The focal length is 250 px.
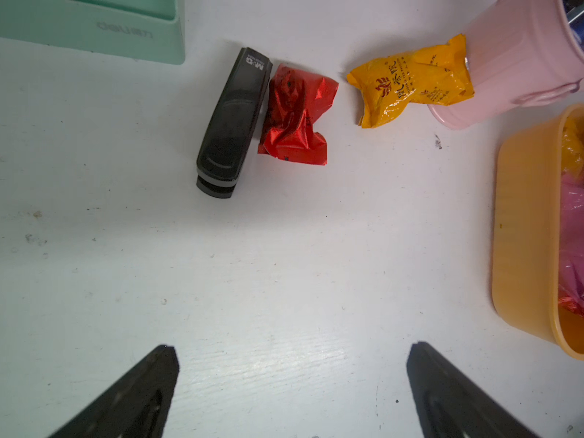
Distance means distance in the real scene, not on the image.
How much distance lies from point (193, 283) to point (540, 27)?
31.5 centimetres

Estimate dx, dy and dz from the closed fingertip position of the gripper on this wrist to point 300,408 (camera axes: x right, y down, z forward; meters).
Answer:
(0.006, 0.106, 0.120)

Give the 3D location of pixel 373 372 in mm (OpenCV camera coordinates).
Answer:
(79, 140, 239)

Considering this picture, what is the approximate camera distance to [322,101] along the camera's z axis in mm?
195

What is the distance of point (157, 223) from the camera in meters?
0.19

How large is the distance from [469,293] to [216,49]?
1.154ft

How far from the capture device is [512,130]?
317mm

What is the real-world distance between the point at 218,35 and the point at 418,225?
0.26m

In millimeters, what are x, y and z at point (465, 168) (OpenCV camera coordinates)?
(206, -56, 287)

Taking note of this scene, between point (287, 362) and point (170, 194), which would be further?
point (287, 362)

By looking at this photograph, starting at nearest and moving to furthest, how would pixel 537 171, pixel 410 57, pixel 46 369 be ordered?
pixel 46 369
pixel 410 57
pixel 537 171

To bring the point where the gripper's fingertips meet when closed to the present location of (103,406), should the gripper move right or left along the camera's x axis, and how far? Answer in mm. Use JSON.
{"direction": "left", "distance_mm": 51}

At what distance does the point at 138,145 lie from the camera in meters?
0.19

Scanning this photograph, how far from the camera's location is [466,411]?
0.214ft

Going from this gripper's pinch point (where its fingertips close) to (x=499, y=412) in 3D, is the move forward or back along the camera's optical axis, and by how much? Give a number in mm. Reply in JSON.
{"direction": "back", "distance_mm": 34}

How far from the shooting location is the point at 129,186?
18.3 centimetres

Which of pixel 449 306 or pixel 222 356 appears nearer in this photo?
pixel 222 356

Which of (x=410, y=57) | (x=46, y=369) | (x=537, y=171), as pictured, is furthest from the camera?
(x=537, y=171)

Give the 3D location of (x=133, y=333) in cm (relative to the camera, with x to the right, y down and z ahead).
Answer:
(-11.5, 7.8, 18.1)

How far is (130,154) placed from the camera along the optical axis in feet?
0.60

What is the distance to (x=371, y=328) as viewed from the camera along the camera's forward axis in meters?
0.24

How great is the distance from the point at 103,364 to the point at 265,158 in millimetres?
186

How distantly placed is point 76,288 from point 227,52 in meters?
0.20

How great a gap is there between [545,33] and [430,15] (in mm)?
144

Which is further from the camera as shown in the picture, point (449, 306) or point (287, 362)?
point (449, 306)

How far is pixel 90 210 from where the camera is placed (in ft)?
0.58

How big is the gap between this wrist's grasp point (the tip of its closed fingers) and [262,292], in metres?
0.12
